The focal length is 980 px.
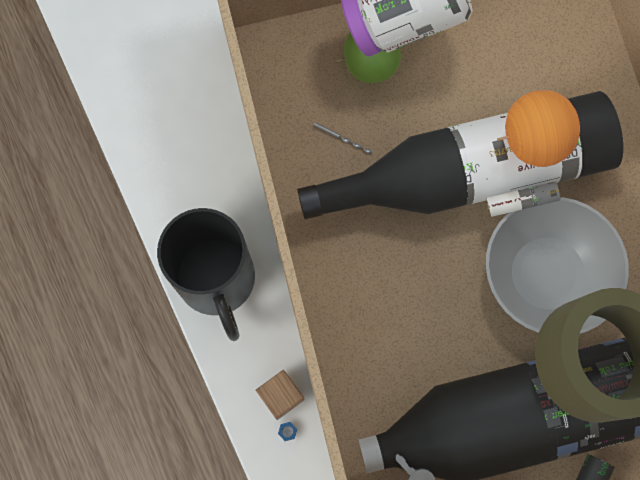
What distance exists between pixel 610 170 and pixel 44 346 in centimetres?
113.8

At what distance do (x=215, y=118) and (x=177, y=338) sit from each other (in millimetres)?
839

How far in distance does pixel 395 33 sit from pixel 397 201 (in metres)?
0.153

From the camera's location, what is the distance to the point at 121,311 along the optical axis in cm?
176.8

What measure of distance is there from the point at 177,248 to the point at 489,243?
0.289 metres

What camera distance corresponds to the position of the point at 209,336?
93.4 cm

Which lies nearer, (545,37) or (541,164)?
(541,164)

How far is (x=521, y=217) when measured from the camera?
3.044ft

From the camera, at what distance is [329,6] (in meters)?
1.011

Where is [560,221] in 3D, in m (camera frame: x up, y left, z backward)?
(0.018, -0.230, -0.937)

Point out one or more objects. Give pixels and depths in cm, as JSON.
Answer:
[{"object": "mug", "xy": [207, 264], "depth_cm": 94.7}]

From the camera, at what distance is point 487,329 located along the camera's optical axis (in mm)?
931

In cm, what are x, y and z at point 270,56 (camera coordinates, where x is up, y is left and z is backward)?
(18.7, 5.0, -99.9)

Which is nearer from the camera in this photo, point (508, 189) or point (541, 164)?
point (541, 164)

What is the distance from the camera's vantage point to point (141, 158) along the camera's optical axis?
977mm

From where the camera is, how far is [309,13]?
1.010 metres

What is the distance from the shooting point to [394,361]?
0.924 metres
